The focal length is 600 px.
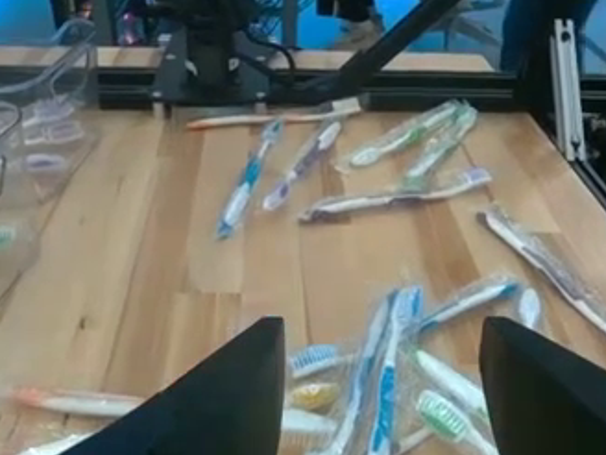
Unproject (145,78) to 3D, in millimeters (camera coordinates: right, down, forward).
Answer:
(-176, -167, 686)

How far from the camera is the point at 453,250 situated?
468 millimetres

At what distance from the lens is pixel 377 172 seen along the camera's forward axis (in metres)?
0.563

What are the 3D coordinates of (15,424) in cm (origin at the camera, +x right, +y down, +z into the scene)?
(-15.8, 10.8, 33.5)

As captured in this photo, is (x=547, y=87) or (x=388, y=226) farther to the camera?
(x=547, y=87)

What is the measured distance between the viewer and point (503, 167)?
580 millimetres

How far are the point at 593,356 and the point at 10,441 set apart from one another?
35.2 centimetres

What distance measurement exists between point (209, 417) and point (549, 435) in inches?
1.80

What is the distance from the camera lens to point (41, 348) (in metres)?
0.381

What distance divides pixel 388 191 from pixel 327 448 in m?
0.279

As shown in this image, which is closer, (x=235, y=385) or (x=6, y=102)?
(x=235, y=385)

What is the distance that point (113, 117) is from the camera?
646 mm

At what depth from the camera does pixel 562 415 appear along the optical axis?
0.245 ft

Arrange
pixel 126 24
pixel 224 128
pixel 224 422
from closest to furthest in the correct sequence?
pixel 224 422, pixel 224 128, pixel 126 24

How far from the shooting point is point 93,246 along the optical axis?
467mm

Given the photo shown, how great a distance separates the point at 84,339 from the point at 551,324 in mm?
311

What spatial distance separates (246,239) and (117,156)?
18.4 centimetres

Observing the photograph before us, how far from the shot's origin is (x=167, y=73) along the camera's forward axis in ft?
2.220

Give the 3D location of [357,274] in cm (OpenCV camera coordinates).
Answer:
(4.1, 3.5, 44.4)

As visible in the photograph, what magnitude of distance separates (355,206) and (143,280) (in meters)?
0.184

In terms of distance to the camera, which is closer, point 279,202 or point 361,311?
point 361,311

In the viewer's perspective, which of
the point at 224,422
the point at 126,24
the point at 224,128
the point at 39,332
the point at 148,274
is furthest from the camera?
the point at 126,24

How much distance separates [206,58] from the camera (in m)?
0.642
